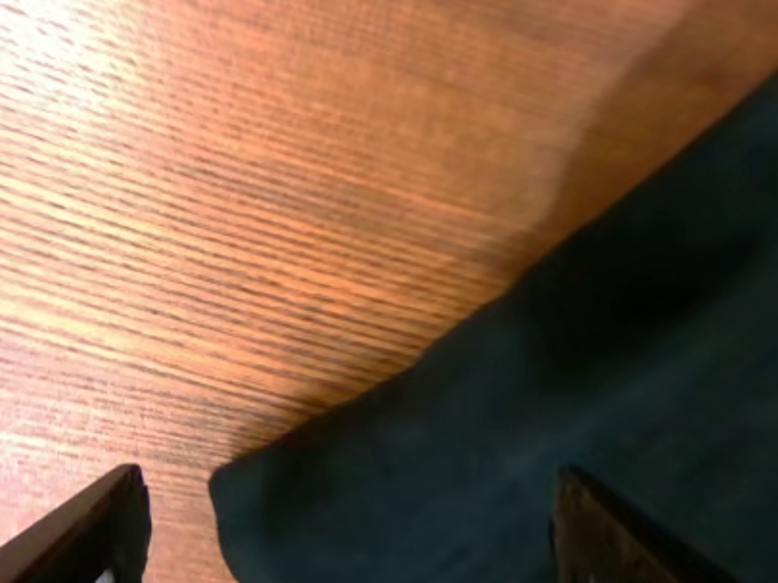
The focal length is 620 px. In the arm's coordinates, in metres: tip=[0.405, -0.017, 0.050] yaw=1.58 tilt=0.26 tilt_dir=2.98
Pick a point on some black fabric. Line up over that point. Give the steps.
Black fabric: at (719, 357)
Spot straight below the gripper: (342, 363)
Offset right in the image ≈ 0.096 m
Offset up in the image ≈ 0.001 m
Image right, in the arm's axes = (cos(yaw), sin(yaw)) = (cos(1.58), sin(1.58)) = (-0.009, 1.000)
Image up, in the arm's axes = (-sin(yaw), cos(yaw)) = (-1.000, -0.009)
Move = offset right × image right + offset up × image up = 0.096 × (-0.009, 1.000) + 0.001 × (-1.000, -0.009) = (-0.002, 0.096) m
New position = tip + move = (0.405, -0.017) + (-0.002, 0.096) = (0.403, 0.079) m
Distance to move = √((-0.002)² + 0.096²) = 0.096 m
Lined up already (within 0.02 m)? 0.096 ≥ 0.02, so no
